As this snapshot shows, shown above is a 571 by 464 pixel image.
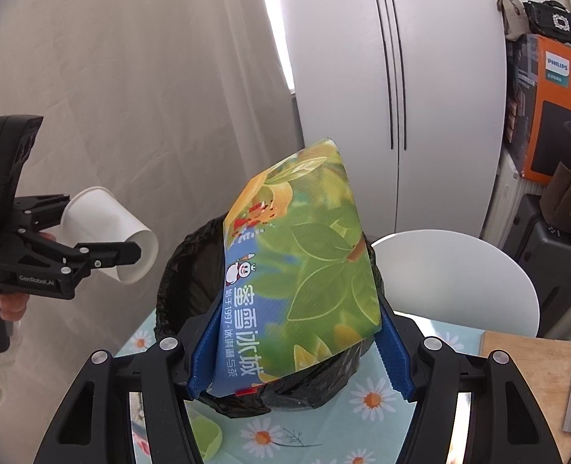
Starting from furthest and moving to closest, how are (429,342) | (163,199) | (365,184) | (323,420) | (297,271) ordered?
(365,184) > (163,199) > (323,420) > (297,271) > (429,342)

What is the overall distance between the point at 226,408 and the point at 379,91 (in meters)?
1.16

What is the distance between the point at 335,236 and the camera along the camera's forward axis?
0.10 meters

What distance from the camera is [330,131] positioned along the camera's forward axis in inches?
46.39

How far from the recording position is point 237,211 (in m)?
0.13

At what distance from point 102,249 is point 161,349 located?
0.389ft

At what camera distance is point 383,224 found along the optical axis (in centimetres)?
137.6

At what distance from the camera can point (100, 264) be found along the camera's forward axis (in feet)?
0.47

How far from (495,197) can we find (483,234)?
235 mm

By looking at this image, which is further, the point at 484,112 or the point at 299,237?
the point at 484,112

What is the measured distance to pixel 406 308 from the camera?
1.297 ft

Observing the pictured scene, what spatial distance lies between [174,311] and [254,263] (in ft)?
0.74

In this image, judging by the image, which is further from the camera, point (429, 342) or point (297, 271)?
point (297, 271)

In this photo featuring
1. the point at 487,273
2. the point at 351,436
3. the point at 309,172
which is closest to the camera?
the point at 309,172

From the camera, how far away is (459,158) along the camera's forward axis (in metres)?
0.91

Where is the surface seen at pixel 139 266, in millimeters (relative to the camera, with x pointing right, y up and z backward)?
(-125, -30, -191)

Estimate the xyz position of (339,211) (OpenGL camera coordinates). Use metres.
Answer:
(0.023, 0.009, -0.107)

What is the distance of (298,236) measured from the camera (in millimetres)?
104

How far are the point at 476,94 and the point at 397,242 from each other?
85.0 cm

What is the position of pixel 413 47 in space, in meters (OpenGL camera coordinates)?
(0.498, 0.733, -0.714)

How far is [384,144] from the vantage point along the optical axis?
1072 mm

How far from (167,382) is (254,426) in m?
0.31

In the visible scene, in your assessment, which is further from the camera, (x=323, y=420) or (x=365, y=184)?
(x=365, y=184)
